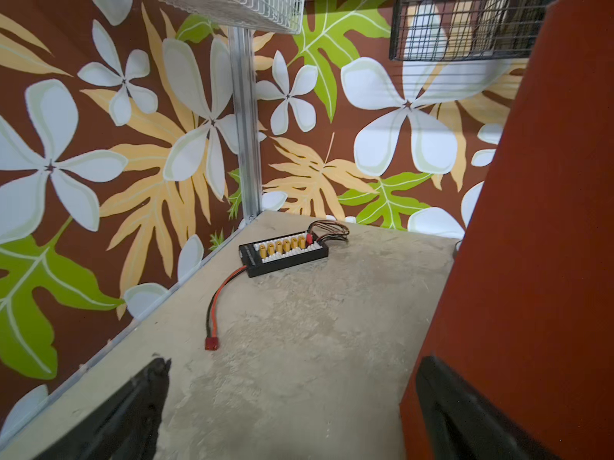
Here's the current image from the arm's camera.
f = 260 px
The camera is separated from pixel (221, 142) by 50.2 centimeters.
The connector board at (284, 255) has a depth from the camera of 41.1 centimeters.
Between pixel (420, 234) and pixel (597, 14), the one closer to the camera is pixel (597, 14).
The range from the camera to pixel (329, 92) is 49.7 centimeters.
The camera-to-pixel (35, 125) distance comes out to 22.5 centimeters.
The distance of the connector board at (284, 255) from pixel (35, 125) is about 30.8 centimeters.
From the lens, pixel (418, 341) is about 29.6 centimeters away.
